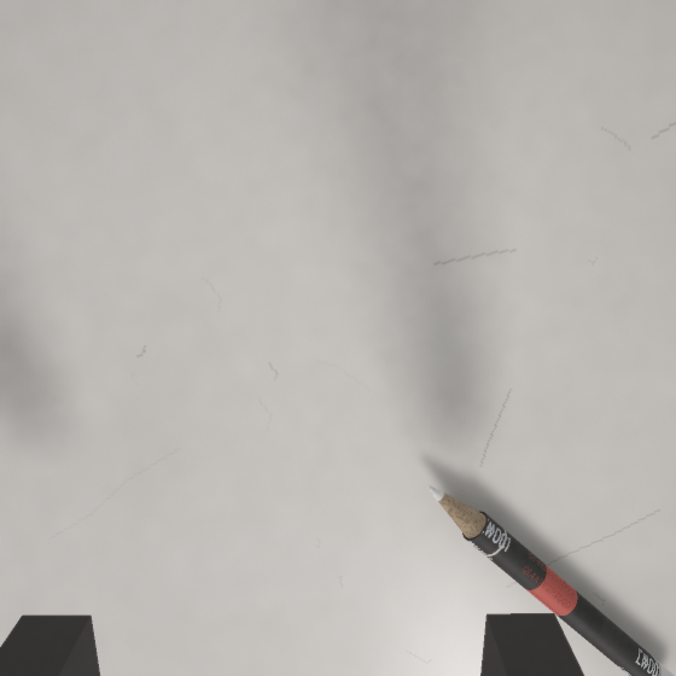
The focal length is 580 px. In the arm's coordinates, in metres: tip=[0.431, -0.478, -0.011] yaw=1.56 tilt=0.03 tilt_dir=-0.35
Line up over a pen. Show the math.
Pen: at (549, 588)
Where the gripper would land: (299, 552)
Offset right in the image ≈ 0.060 m
Offset up in the image ≈ -0.004 m
Image right, in the arm's axes = (cos(yaw), sin(yaw)) = (cos(1.56), sin(1.56)) = (0.011, 1.000)
Image up, in the arm's axes = (-sin(yaw), cos(yaw)) = (-1.000, 0.011)
Move = offset right · image right + offset up · image up = 0.060 · (0.011, 1.000) + (-0.004) · (-1.000, 0.011) = (0.005, 0.060) m
New position = tip + move = (0.431, -0.478) + (0.005, 0.060) = (0.436, -0.418) m
Length of the move = √(0.005² + 0.060²) = 0.060 m
Lined up before the move (within 0.02 m)? 0.060 ≥ 0.02, so no
